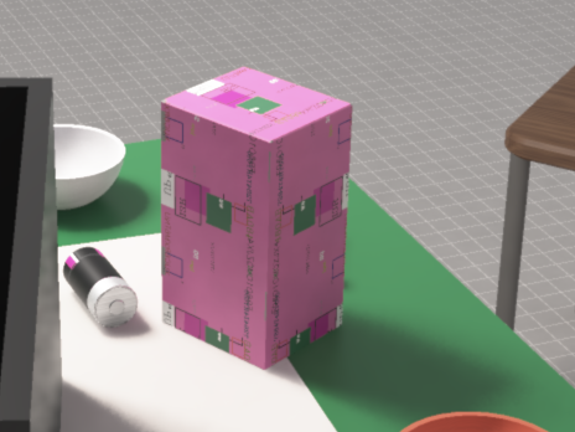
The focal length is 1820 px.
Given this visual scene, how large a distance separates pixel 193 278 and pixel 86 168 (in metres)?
0.21

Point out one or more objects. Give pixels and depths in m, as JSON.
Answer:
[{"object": "battery", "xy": [100, 287], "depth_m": 0.990}, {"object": "box", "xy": [254, 214], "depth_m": 0.928}]

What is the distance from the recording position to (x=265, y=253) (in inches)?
36.70

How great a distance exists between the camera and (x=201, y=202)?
0.95 m

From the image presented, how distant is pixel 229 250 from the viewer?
94.9 cm

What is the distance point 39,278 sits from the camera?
0.69m

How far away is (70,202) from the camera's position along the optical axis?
1110 millimetres

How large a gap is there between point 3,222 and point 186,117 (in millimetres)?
112

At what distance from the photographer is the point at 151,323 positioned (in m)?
1.00

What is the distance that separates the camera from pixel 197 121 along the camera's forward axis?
93.2cm

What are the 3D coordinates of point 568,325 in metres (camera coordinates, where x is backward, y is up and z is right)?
(-2.897, -0.175, 0.447)

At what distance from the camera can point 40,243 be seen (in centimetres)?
72.0

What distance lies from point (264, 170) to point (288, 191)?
22 mm

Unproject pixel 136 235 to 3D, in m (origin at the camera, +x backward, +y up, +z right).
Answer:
(-1.099, -0.012, -0.091)
